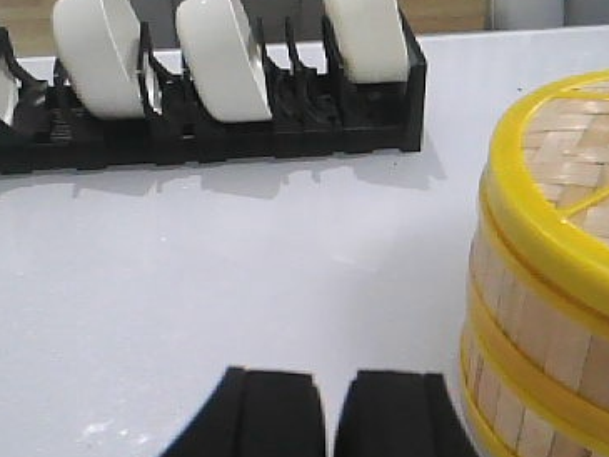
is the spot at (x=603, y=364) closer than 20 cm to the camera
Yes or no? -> no
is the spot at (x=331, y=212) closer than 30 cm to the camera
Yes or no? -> no
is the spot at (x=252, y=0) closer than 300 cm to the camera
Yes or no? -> yes
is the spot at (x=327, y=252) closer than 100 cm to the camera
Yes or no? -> yes
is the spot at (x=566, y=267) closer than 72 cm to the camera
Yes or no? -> yes
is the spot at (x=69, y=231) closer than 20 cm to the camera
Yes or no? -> no
